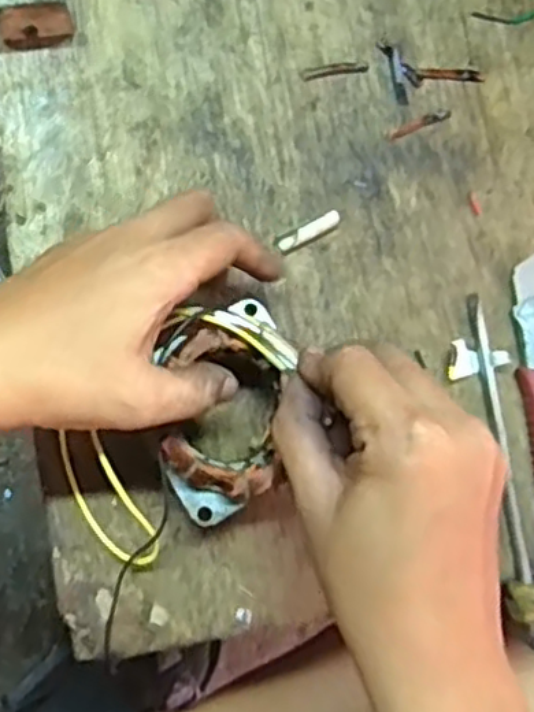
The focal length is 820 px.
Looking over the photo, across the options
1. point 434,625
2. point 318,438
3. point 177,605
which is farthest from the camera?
point 177,605

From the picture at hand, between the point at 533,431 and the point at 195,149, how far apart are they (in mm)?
211

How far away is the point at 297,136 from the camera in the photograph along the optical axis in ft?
1.373

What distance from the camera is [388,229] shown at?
1.383 ft

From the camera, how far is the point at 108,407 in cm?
30.9

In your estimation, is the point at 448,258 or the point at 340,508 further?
the point at 448,258

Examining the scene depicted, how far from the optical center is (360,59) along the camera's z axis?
42.6 centimetres

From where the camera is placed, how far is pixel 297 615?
400mm

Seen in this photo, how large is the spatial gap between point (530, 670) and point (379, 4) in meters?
0.345

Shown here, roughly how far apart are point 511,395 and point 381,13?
0.677ft

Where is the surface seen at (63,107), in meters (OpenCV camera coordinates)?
(-0.104, -0.127, 0.399)

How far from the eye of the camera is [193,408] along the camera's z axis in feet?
1.077

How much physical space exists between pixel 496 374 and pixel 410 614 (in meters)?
0.160

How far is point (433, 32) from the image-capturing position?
433mm

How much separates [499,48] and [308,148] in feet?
0.394

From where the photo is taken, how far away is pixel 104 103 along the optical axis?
1.321ft

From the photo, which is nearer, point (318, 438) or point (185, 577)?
point (318, 438)

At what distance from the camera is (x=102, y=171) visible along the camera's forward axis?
40.0cm

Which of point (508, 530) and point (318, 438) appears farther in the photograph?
point (508, 530)

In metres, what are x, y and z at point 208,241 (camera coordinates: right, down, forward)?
(-0.024, -0.048, 0.339)

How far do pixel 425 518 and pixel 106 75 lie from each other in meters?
0.260

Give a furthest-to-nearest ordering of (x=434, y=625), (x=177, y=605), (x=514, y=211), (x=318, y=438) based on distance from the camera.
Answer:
(x=514, y=211) → (x=177, y=605) → (x=318, y=438) → (x=434, y=625)

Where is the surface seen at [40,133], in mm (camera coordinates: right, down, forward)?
(-115, -113, 395)
